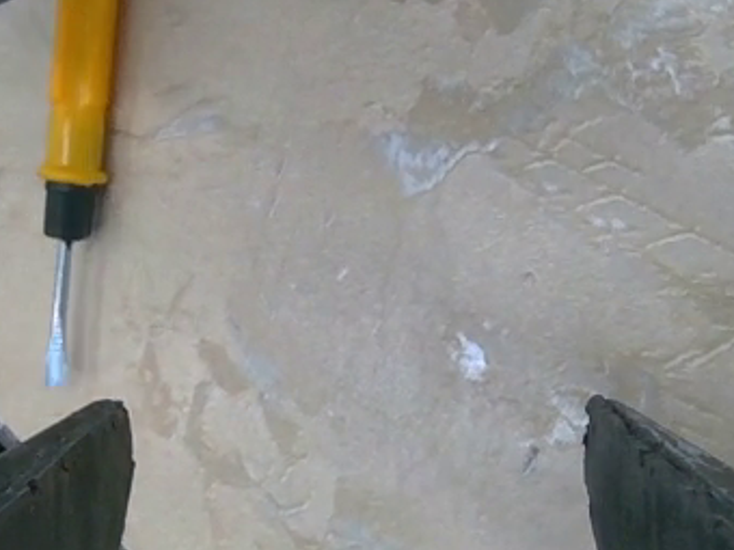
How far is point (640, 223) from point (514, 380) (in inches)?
1.71

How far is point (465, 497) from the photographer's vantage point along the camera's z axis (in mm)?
212

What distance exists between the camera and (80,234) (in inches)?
10.50

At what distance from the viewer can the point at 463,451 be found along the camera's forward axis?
21.1cm

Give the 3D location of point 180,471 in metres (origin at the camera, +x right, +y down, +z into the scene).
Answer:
(-0.052, 0.054, 0.259)

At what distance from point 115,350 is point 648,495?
19.0 cm

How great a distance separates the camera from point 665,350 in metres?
0.186

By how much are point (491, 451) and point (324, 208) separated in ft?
0.231

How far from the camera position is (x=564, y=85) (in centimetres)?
19.5

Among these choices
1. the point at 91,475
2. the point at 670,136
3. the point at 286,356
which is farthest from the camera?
the point at 286,356

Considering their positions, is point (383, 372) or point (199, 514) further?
point (199, 514)

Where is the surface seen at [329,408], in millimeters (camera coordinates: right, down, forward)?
(-9, 33, 231)

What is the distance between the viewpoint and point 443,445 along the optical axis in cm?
21.4

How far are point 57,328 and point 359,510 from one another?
0.373ft

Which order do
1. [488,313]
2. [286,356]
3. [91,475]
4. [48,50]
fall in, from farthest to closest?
[48,50] > [286,356] > [488,313] > [91,475]

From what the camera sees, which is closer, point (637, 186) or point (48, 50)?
point (637, 186)

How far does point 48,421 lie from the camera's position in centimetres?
28.9

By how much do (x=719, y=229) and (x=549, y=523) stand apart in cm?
7.1

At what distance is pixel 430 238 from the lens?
0.214 metres

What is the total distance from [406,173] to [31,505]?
5.18 inches

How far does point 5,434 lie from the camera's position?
0.306m

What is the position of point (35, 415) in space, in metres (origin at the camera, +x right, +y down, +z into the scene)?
(-0.104, 0.044, 0.292)
